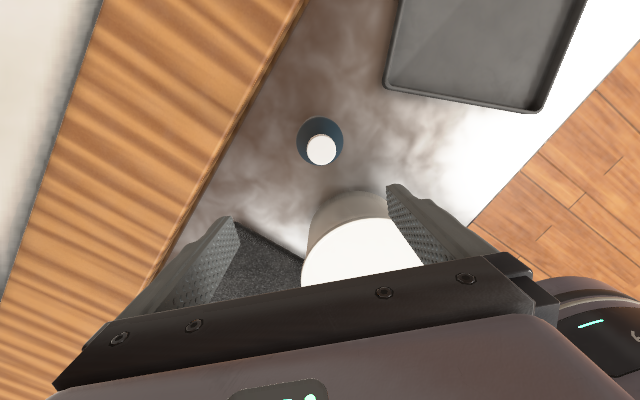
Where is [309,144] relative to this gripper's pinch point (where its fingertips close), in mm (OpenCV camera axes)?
(-5, -74, 106)

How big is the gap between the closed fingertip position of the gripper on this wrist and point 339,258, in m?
0.233

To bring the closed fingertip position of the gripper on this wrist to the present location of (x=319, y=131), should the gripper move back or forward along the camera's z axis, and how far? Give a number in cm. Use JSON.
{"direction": "forward", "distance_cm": 14.2}

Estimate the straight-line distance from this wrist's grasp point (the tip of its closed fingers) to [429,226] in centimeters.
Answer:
9.0

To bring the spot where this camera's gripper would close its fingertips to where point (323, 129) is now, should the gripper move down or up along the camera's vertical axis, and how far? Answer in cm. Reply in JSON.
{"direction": "up", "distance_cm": 10.2}

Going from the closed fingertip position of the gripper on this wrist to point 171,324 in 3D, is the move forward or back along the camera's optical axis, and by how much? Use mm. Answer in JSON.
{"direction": "back", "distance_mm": 115}

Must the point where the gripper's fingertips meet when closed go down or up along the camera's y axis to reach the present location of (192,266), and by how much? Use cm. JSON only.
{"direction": "down", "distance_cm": 2.1}

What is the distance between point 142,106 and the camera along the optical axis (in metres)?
0.460

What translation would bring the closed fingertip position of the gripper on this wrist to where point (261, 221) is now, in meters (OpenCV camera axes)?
(-0.121, 0.035, 0.374)

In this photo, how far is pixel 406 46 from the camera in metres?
0.451

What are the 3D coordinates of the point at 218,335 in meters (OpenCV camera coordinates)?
(-0.025, 0.033, 0.063)

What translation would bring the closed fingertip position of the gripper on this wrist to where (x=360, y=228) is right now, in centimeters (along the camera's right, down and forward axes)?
(6.7, 3.1, 19.9)

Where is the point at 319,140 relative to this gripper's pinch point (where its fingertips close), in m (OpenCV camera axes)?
(0.006, -0.079, 0.105)

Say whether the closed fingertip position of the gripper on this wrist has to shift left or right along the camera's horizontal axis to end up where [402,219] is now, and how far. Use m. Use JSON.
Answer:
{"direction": "right", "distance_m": 0.055}

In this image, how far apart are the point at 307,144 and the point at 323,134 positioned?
0.022 metres

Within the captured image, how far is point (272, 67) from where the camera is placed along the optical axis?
463 millimetres

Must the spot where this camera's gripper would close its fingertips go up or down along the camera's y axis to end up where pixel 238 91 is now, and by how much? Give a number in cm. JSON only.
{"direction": "up", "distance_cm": 20.3}

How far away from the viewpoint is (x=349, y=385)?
45mm

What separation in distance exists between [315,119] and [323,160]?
87mm
